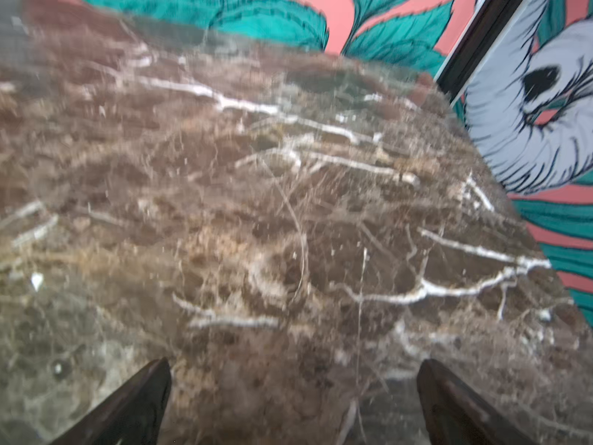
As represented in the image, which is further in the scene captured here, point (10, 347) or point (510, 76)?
point (510, 76)

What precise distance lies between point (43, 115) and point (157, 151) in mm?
88

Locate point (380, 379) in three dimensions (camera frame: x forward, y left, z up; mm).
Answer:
(136, -45, -80)

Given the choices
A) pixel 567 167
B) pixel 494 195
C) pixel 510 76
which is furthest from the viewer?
pixel 510 76

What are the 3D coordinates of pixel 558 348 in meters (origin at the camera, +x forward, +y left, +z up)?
(0.171, -0.177, -0.079)

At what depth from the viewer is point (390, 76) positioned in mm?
348

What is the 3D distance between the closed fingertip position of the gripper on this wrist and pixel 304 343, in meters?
0.045

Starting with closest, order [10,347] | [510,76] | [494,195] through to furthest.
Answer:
[10,347] < [494,195] < [510,76]

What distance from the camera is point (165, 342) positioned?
123 mm

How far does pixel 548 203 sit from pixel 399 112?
0.193 metres

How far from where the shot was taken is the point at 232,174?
0.193m

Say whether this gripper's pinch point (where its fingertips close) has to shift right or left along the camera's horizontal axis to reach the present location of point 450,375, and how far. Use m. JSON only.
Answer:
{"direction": "right", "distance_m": 0.051}

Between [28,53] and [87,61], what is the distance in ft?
0.149

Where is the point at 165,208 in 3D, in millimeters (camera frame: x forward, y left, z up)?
(164, 87, 9)

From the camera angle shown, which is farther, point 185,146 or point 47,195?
point 185,146

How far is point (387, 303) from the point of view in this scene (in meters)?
0.162

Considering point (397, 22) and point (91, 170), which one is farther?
point (397, 22)

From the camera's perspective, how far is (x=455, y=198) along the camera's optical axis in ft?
0.777

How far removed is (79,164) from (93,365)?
0.126m

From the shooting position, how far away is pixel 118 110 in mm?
204

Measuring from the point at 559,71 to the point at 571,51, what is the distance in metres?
0.018

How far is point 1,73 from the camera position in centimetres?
19.9

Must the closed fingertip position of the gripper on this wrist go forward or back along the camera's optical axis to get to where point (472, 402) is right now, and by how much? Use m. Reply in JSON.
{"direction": "back", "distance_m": 0.025}

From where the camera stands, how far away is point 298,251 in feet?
0.552

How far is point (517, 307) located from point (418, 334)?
0.292 ft

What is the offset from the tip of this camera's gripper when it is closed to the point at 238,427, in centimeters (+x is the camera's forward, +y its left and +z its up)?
(1.7, 2.5, -3.5)

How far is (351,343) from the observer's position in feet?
0.469
